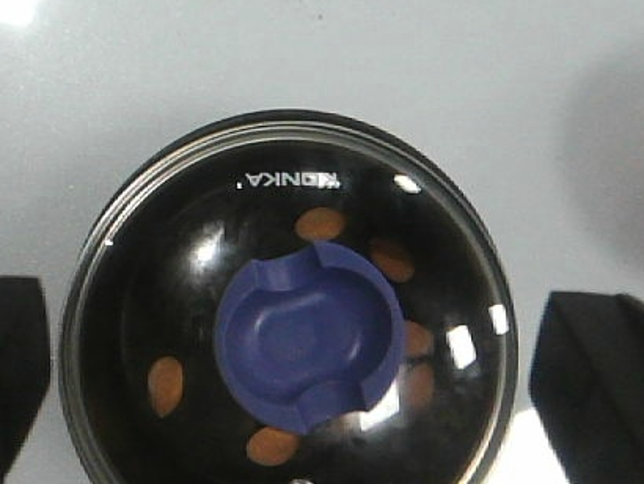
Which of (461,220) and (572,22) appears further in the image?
(572,22)

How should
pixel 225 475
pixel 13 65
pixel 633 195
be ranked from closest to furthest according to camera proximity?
pixel 225 475 → pixel 13 65 → pixel 633 195

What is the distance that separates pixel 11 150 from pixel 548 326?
12.90 inches

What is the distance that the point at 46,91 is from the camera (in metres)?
0.38

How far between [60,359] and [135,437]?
40 millimetres

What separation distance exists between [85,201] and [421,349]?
0.19 metres

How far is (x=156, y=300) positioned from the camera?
286 millimetres

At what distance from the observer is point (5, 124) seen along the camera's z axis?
379 millimetres

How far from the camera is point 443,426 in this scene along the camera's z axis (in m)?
0.29

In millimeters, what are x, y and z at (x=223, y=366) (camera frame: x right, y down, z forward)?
(-31, 39, 249)

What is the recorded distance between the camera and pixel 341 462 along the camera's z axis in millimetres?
286

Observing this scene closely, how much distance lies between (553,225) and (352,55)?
5.41 inches

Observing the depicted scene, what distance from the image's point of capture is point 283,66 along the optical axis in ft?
1.31

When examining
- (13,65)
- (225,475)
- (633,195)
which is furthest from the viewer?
(633,195)

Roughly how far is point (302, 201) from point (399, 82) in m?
0.14

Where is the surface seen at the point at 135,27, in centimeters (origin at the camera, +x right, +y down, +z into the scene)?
(-9.8, -11.2, 39.2)

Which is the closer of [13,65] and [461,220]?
[461,220]

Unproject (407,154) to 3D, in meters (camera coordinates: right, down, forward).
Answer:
(0.034, -0.034, 0.301)

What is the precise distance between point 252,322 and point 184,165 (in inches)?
2.82

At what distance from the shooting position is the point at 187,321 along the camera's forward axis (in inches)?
11.16

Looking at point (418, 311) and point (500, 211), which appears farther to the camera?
point (500, 211)

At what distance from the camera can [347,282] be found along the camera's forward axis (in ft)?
0.85

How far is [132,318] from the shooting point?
0.943ft
